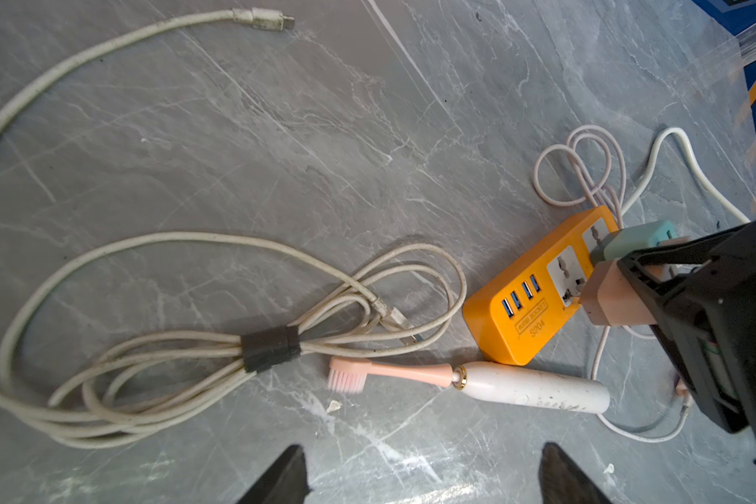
Please check if the fingers are aligned to the orange power strip at x=514, y=313 within 3cm. Return a boolean.
False
is the pink USB adapter at x=608, y=296 left of the jaws
Return a boolean.
False
Please report the distance between the lens and the pink USB adapter at x=608, y=296. Round it.
The picture puts the pink USB adapter at x=608, y=296 at a depth of 22cm.
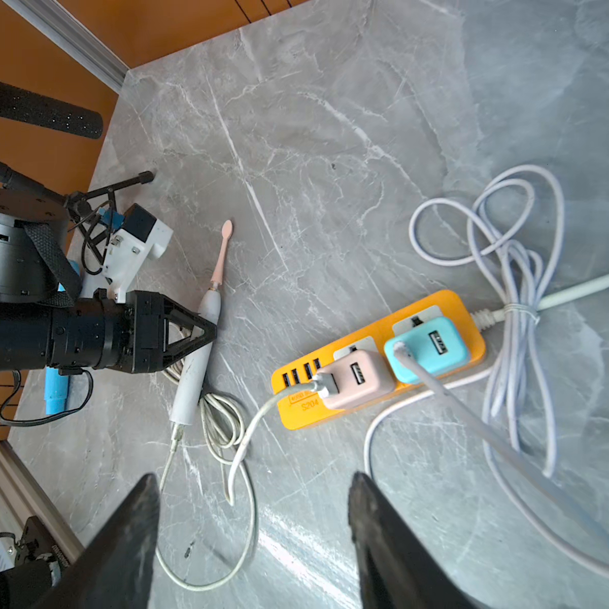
is the pink adapter at x=356, y=376 left of the jaws
Return a boolean.
False
Please report the distance between the lens and the pink adapter at x=356, y=376. Round it.
The picture puts the pink adapter at x=356, y=376 at a depth of 22cm.
